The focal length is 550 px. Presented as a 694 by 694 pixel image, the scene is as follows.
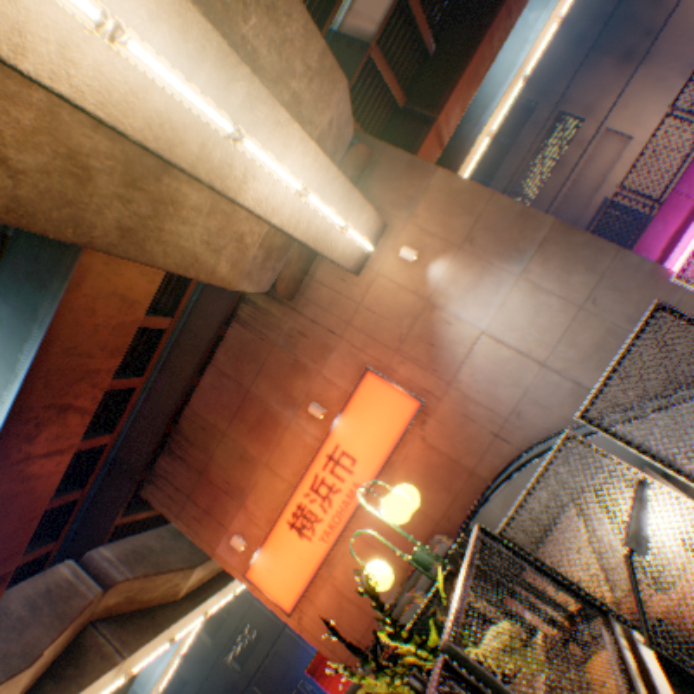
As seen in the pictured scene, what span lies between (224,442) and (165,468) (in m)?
2.19

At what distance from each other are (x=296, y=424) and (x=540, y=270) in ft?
23.4

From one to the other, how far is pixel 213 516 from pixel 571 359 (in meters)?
10.2

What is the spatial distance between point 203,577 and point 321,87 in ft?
56.1

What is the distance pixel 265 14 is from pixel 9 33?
422 centimetres

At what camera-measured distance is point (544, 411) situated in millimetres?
13329

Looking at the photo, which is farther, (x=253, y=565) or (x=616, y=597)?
(x=253, y=565)

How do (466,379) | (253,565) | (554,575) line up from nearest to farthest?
(554,575) → (466,379) → (253,565)

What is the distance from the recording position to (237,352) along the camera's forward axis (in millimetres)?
15551

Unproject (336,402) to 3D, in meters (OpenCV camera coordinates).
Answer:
(-0.35, 1.47, 14.68)

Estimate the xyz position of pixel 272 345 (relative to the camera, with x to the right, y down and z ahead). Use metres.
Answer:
(-2.13, -0.04, 15.27)

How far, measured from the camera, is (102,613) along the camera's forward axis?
15719 mm

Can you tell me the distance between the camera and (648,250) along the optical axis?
16.9 m

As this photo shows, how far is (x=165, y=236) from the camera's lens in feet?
26.3

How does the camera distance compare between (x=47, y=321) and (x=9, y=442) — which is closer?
(x=47, y=321)

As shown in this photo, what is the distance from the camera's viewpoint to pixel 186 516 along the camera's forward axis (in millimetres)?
15774

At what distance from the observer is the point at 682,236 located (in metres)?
16.5

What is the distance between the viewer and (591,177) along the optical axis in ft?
122

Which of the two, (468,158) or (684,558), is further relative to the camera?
(468,158)

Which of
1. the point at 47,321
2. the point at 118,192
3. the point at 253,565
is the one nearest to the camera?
the point at 118,192

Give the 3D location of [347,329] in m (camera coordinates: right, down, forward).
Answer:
(-0.08, -0.45, 14.70)

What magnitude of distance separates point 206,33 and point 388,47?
1211 cm

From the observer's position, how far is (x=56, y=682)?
13094 mm
